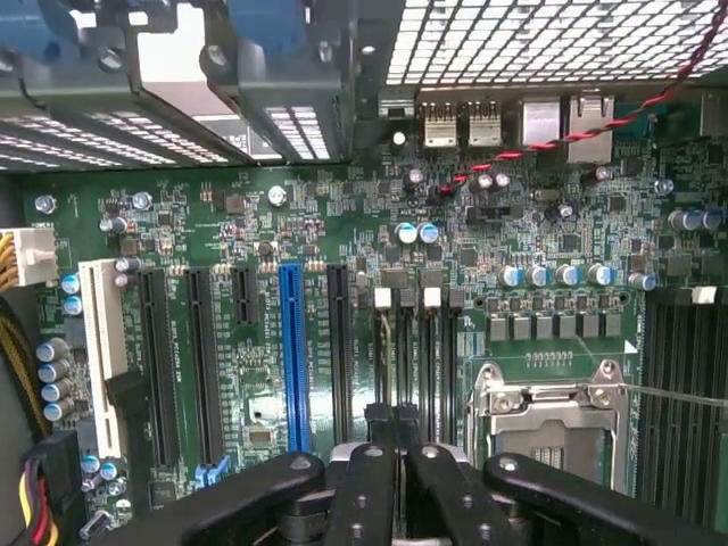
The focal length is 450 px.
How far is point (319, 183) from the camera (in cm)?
19.6
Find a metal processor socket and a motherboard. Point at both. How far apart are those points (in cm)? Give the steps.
Metal processor socket: at (567, 425), depth ≈ 20.5 cm
Motherboard: at (271, 302), depth ≈ 20.1 cm
Offset in the image plane ≈ 14.7 cm
Depth offset = 20.5 - 20.1 = 0.4 cm
Straight-line distance = √(offset in the image plane² + depth offset²) = √(14.7² + 0.4²) = 14.7 cm
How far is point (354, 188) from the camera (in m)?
0.20
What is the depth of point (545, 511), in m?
0.09
